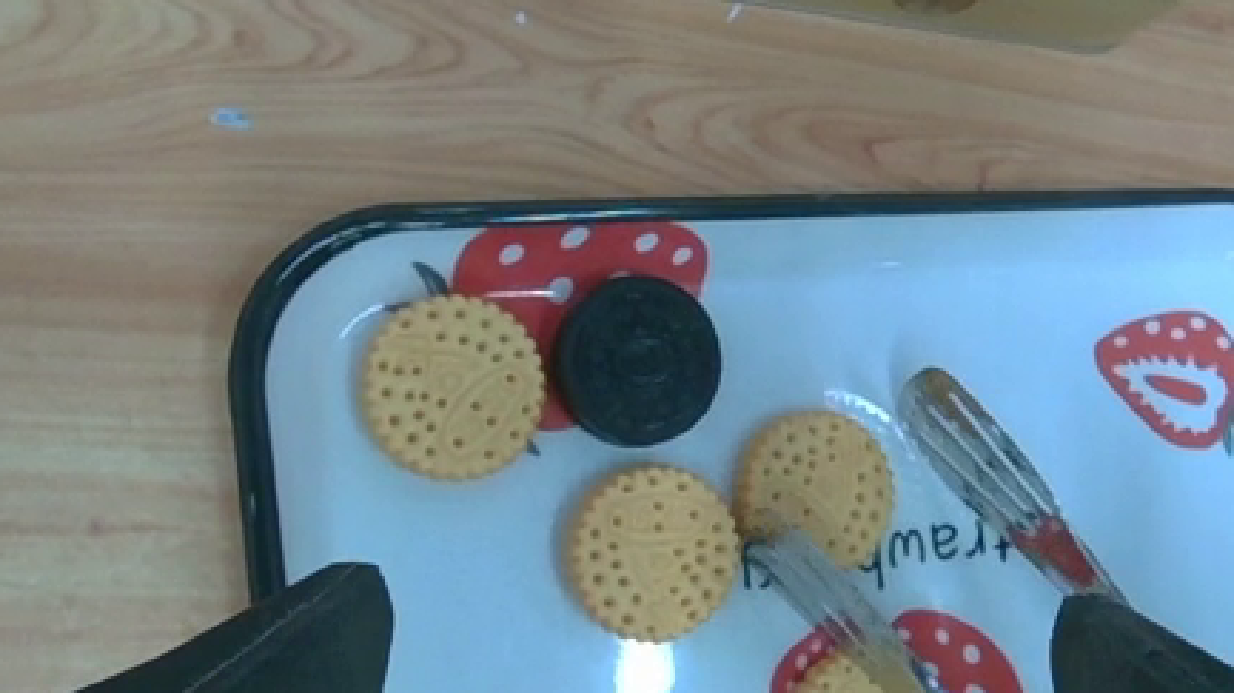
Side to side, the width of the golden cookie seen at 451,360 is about 5 centimeters.
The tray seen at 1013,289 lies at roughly 39 centimeters from the camera.
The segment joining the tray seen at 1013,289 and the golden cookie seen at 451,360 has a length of 18 centimeters.
